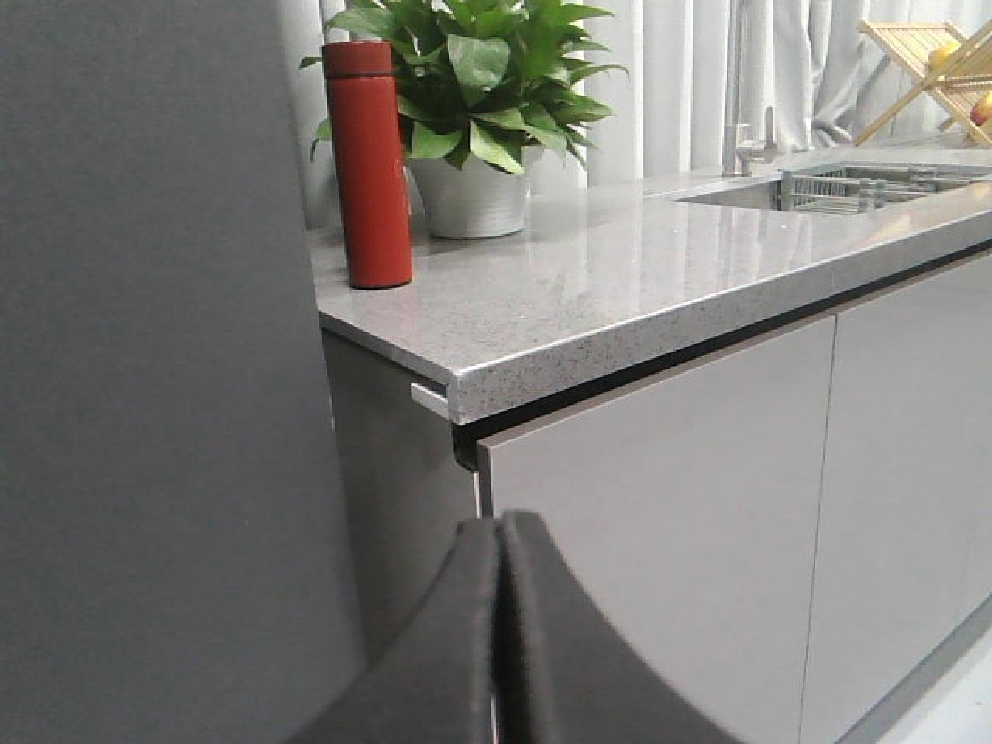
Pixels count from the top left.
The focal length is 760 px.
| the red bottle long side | 10 inches |
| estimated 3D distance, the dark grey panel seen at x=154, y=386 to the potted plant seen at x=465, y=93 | 23 inches |
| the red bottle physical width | 3 inches |
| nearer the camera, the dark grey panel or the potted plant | The dark grey panel |
